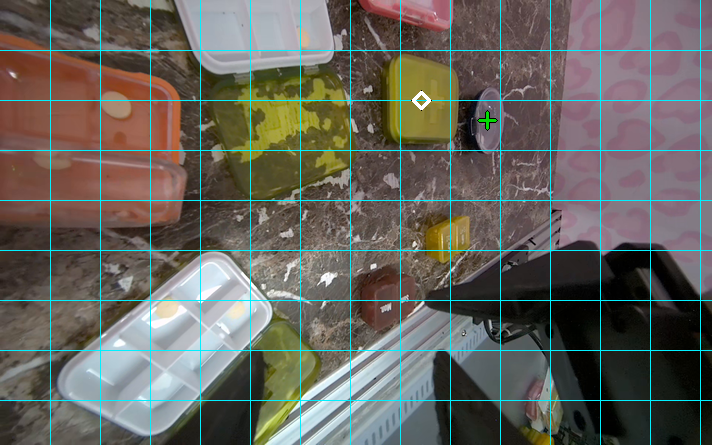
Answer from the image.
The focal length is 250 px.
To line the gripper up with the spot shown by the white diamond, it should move sixty-nine millimetres right and seventy-eight millimetres up.
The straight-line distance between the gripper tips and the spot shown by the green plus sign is three hundred twenty-five millimetres.
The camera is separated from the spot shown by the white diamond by two hundred thirty-two millimetres.
